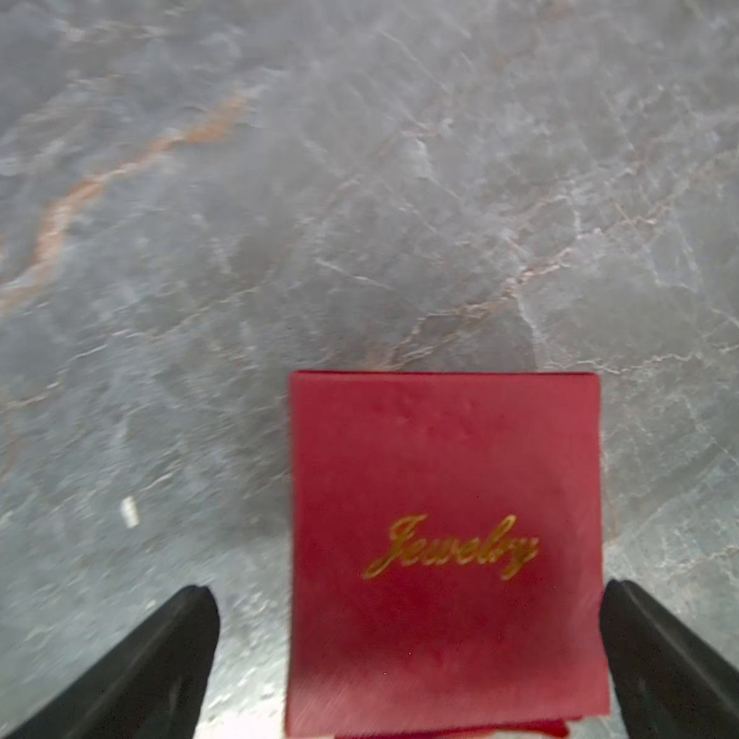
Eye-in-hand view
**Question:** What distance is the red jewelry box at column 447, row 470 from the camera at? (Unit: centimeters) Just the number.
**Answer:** 11.4

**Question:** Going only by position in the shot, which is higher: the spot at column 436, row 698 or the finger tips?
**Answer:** the finger tips

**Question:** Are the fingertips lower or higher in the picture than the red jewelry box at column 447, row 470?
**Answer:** lower

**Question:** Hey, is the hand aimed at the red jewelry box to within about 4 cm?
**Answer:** yes

